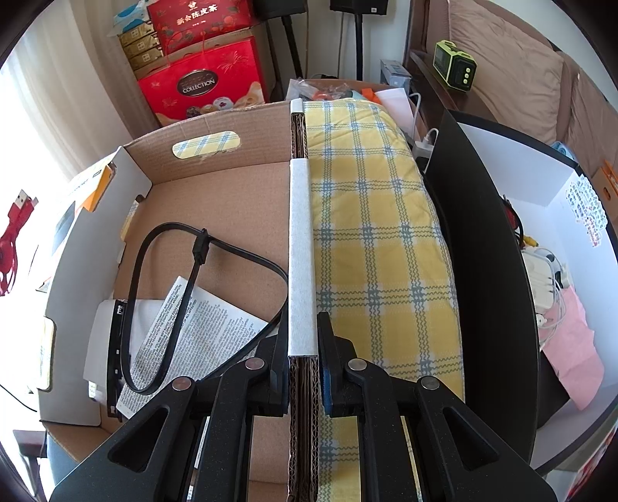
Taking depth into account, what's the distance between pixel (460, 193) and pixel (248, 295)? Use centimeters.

20.0 cm

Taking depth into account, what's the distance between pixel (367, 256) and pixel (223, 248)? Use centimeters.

9.9 cm

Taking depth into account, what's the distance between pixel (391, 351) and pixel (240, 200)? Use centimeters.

15.4 cm

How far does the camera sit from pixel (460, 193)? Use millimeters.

179 mm

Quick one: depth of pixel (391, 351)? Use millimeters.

123 mm

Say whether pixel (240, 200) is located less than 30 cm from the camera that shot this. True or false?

true

